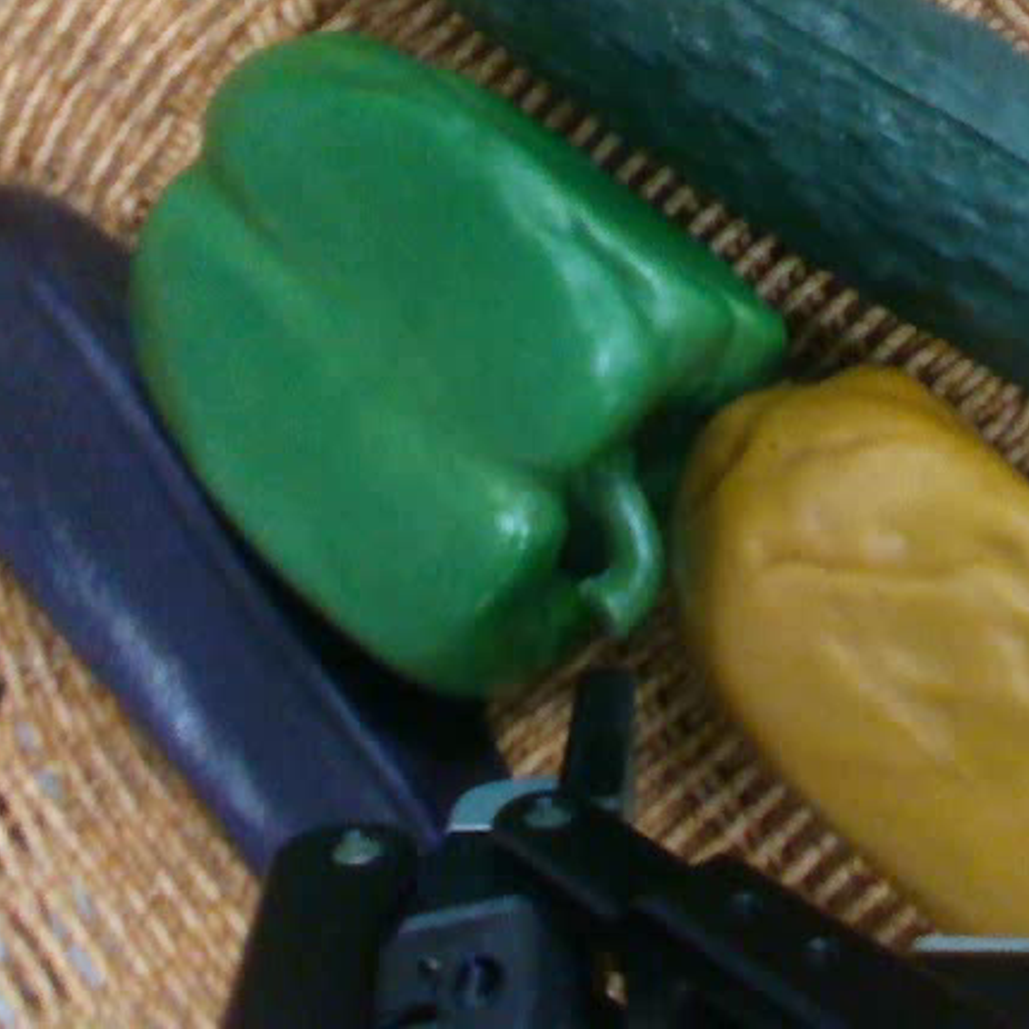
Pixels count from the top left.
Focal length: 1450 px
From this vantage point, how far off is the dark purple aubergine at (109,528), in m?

Its depth is about 0.203 metres.

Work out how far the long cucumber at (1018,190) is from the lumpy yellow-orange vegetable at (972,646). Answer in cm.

5.5 centimetres or so.

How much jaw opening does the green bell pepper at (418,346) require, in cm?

I'd estimate 8.0 centimetres.

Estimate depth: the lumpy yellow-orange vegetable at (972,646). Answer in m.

Its depth is about 0.165 metres.

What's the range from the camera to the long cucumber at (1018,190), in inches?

The camera is 6.9 inches from the long cucumber at (1018,190).

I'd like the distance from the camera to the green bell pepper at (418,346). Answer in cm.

I'd estimate 18.2 centimetres.

